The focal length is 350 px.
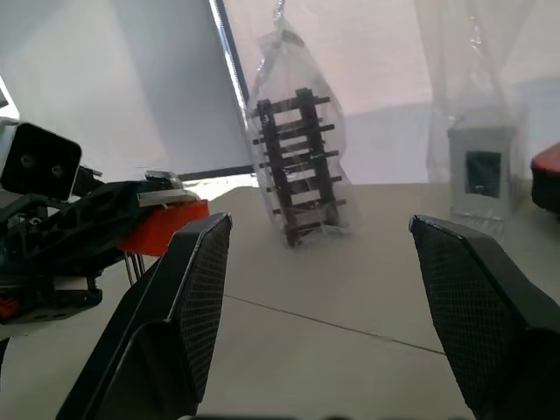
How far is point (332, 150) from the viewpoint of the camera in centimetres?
50.9

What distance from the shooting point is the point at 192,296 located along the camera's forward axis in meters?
0.067

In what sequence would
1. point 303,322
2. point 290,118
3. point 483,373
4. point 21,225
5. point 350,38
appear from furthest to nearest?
point 350,38 → point 290,118 → point 303,322 → point 21,225 → point 483,373

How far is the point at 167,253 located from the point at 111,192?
0.101 m

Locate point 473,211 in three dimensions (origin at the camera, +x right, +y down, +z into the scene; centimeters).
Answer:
(25.4, 0.2, 44.2)

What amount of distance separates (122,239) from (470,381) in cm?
14.6

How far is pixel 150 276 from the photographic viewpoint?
2.67 inches

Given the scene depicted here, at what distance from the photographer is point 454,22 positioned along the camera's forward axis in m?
0.412

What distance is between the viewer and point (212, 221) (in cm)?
9.0

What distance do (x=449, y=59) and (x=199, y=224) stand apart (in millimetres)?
451

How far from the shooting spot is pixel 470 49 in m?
0.423

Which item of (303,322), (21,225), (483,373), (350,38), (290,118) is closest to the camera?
(483,373)

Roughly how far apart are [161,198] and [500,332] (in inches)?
5.15

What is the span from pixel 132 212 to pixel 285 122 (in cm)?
38.0

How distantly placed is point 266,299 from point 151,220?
0.268 meters

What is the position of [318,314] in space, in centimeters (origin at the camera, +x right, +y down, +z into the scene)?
(4.2, 10.6, 34.9)

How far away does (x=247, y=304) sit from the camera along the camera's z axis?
15.88 inches

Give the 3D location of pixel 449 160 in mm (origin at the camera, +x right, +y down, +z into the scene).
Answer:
(233, -67, 464)

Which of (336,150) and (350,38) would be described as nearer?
(336,150)

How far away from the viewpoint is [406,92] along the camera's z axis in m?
0.759

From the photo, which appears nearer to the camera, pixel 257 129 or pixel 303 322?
pixel 303 322

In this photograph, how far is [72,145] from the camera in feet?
0.670
